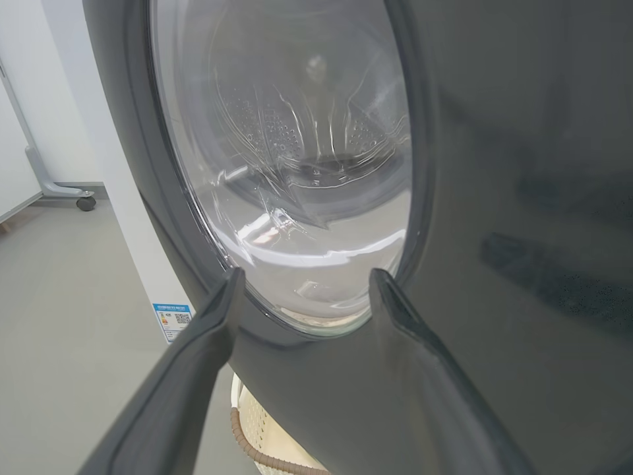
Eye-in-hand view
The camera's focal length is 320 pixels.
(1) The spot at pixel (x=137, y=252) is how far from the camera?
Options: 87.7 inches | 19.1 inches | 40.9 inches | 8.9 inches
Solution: 19.1 inches
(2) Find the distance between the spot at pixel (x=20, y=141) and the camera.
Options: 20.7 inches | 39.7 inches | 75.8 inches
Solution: 39.7 inches
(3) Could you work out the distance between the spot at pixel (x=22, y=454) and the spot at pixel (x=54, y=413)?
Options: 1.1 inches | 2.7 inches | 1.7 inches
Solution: 2.7 inches
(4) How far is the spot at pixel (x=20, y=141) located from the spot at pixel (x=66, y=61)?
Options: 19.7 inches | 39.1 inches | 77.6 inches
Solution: 39.1 inches
